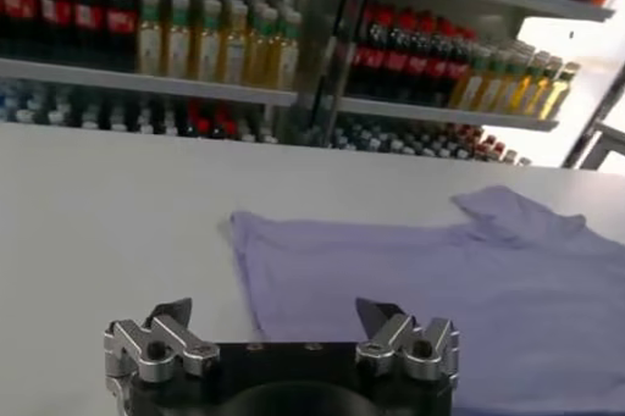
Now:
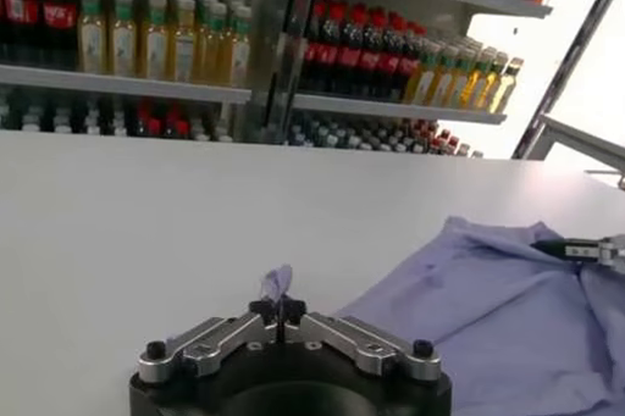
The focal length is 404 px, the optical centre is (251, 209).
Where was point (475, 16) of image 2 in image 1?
[527, 20]
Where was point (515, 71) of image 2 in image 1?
[570, 76]
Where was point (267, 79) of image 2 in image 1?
[314, 83]
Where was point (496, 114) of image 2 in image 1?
[546, 120]
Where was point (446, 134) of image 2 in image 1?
[491, 140]
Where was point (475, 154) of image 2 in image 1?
[522, 161]
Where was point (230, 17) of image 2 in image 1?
[280, 22]
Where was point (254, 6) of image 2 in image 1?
[303, 11]
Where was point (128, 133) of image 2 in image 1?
[178, 132]
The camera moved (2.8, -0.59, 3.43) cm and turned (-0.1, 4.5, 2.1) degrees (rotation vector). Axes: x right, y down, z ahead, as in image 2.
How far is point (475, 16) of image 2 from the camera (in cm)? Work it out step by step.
Match in image 1: (527, 20)
Lens distortion: small
Corrected for the turn = (527, 20) rotated by (0.1, -4.5, -2.1) degrees = (476, 19)
Shift in y = 19 − 16 = 3 px, too small to triangulate
Depth ≈ 156.8 cm
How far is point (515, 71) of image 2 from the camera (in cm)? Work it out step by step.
Match in image 1: (570, 76)
Lens distortion: small
Corrected for the turn = (570, 76) rotated by (0.1, -4.5, -2.1) degrees = (517, 72)
Shift in x = 517 − 515 = 2 px, too small to triangulate
Depth ≈ 135.2 cm
